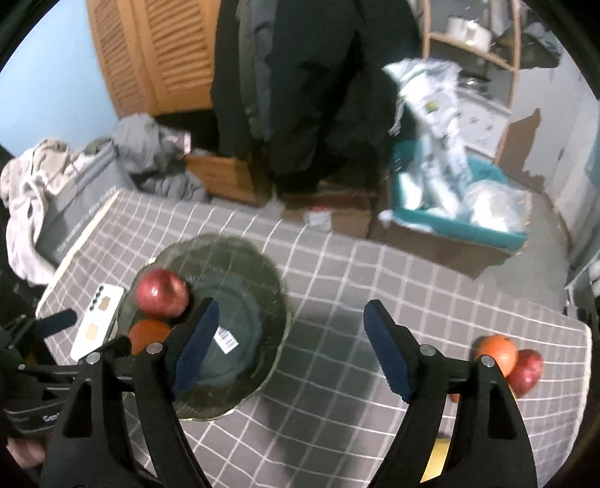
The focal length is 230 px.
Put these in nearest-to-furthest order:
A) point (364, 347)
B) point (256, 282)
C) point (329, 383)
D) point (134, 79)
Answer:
point (329, 383) → point (364, 347) → point (256, 282) → point (134, 79)

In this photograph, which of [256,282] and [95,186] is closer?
[256,282]

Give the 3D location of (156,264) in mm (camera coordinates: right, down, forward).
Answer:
(-202, 33, 307)

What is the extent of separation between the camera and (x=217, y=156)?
82.9cm

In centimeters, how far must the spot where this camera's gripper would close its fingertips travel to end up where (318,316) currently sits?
14.2

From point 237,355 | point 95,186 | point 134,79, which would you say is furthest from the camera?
point 134,79

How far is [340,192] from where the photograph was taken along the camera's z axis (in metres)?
0.753

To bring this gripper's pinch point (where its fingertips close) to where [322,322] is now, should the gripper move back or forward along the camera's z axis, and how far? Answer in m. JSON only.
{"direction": "forward", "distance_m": 0.123}

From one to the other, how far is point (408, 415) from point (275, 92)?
506mm

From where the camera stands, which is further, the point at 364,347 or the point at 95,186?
the point at 95,186

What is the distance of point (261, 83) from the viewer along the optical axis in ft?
1.355

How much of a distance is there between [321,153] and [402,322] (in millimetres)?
489

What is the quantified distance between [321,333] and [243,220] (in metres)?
0.214

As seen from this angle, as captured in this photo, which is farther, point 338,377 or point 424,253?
point 424,253

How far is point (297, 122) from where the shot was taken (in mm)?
441

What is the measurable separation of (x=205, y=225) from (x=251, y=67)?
361mm

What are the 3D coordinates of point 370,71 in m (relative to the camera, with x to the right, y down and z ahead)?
(0.166, -0.356, 0.363)

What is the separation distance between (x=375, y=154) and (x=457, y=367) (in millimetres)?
538

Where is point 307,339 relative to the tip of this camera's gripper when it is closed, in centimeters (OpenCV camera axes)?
(1.8, 7.2, 11.3)

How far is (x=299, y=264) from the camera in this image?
31.2 centimetres

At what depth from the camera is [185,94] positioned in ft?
1.962

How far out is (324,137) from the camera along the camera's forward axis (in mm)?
554

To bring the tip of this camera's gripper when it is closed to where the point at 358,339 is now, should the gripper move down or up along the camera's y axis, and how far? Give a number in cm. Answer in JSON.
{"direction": "down", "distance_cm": 7.0}

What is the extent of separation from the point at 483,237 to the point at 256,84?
0.586 meters

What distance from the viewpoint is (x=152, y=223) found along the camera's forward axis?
399 mm

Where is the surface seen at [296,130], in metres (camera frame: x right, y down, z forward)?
(0.014, -0.241, 0.455)

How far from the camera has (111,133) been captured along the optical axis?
1.967ft
